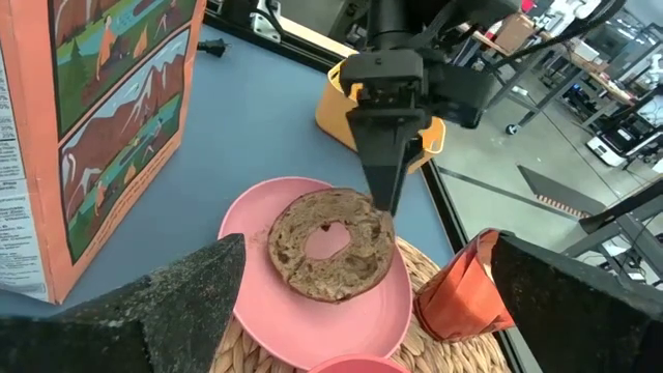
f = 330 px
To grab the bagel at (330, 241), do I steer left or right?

left

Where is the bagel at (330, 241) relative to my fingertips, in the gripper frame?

left 1.2 cm / down 10.3 cm / forward 18.4 cm

